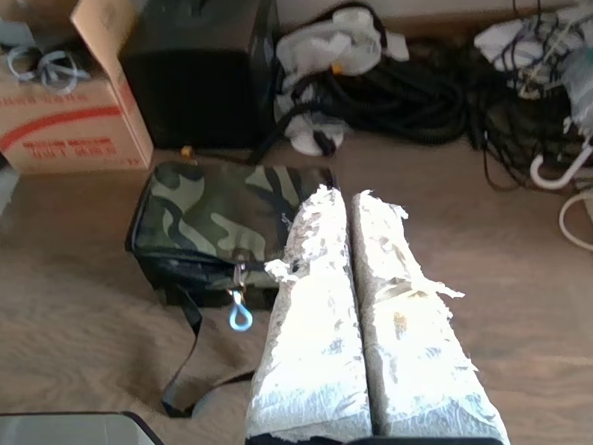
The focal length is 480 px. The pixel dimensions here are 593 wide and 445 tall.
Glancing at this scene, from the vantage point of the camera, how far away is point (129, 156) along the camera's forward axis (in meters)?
1.074

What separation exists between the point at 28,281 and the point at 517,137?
105.9 centimetres

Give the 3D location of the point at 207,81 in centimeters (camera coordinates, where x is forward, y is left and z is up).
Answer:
(97.1, 17.8, 28.0)

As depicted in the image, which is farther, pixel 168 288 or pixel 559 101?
pixel 559 101

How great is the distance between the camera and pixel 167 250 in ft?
2.415

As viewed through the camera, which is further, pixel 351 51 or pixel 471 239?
pixel 351 51

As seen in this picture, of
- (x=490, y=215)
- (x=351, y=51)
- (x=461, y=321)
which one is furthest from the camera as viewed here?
(x=351, y=51)

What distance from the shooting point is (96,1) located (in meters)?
0.922

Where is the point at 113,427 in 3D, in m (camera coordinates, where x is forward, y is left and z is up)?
(0.490, 0.189, -0.212)

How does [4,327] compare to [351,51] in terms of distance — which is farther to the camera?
[351,51]

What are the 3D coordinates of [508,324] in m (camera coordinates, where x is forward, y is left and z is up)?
(0.789, -0.354, -0.170)

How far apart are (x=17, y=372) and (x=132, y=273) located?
0.253 meters

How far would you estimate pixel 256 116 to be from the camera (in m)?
1.039

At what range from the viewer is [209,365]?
79.8 centimetres

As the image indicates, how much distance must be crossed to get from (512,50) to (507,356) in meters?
0.750

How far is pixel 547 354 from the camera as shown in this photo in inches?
29.57

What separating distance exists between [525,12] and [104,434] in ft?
4.496

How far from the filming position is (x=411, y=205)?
3.156 ft

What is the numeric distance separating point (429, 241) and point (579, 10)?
31.05 inches

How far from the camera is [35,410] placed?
77.8cm

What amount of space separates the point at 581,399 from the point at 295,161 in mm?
698

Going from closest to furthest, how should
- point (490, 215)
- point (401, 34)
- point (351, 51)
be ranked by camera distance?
point (490, 215)
point (351, 51)
point (401, 34)

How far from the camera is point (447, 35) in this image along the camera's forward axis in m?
1.306
